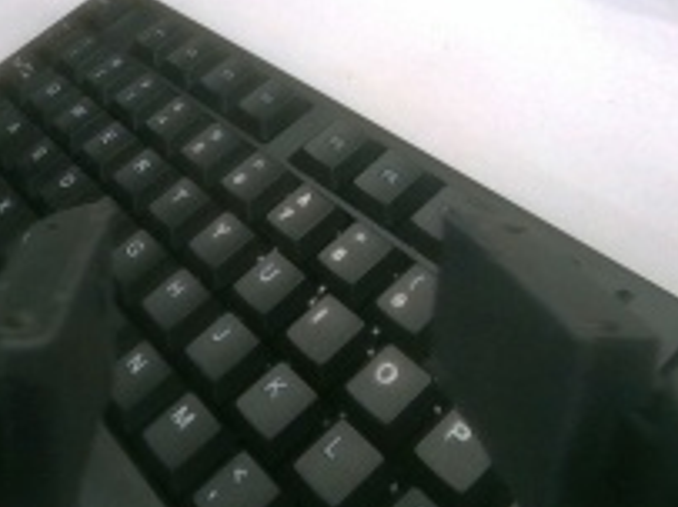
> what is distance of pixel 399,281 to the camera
I'd say 0.168 m.
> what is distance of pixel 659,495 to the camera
I'd say 0.072 m.
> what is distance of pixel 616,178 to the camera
I'd say 0.206 m.
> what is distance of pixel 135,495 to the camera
I'd say 0.149 m.
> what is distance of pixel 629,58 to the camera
I'd say 0.232 m.
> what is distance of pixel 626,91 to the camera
I'd say 0.224 m.
